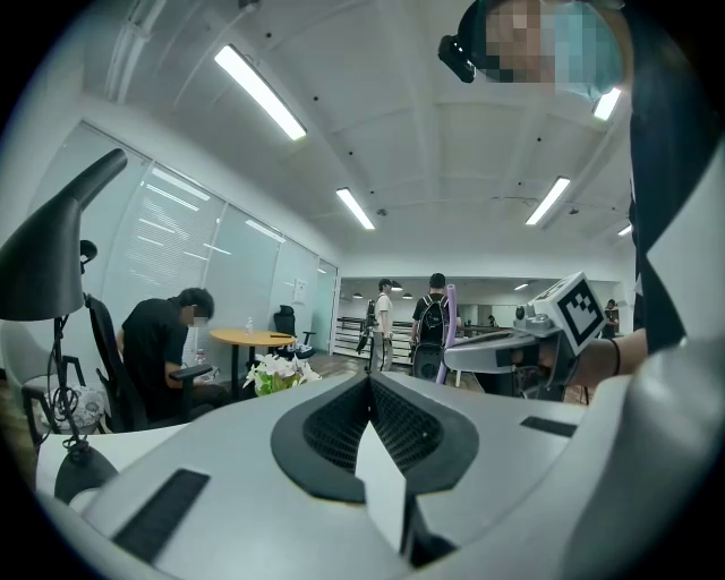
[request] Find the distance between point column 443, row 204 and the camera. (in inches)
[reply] 134.8 in
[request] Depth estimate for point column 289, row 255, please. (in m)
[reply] 2.955 m
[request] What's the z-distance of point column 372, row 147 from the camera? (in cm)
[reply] 232.3 cm
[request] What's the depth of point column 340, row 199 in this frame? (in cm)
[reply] 347.8 cm
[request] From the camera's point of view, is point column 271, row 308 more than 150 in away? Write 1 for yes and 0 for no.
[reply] 0
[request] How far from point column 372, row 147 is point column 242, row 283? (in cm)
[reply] 290.1 cm
